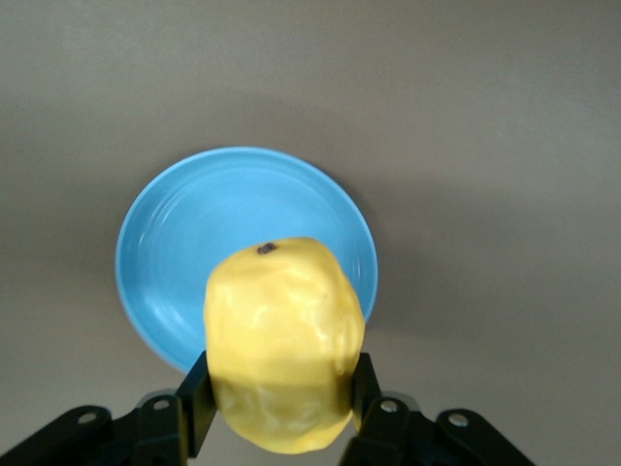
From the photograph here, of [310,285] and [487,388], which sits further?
[487,388]

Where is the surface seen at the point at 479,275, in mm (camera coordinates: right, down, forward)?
(141, 34, 316)

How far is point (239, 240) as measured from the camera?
29.6 cm

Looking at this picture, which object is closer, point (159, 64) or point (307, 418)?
point (307, 418)

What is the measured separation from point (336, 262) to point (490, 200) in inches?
7.95

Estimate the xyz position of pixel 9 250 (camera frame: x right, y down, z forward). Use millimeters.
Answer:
(-245, 13, 299)

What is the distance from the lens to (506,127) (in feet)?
0.924

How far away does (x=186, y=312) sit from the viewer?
31.1cm

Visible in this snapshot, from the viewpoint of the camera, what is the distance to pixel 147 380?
338 mm

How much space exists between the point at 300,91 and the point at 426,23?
3.91 inches

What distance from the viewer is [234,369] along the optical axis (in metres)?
0.131

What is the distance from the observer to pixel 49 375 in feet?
1.095

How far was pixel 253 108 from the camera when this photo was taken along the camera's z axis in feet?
0.895

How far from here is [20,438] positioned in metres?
0.353

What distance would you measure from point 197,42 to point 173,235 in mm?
141

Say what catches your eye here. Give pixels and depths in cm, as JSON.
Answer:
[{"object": "potato", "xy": [283, 345], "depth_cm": 12.8}, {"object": "plate", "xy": [175, 233], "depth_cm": 29.1}]

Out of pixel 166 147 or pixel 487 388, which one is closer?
pixel 166 147

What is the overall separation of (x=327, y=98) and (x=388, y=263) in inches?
5.46
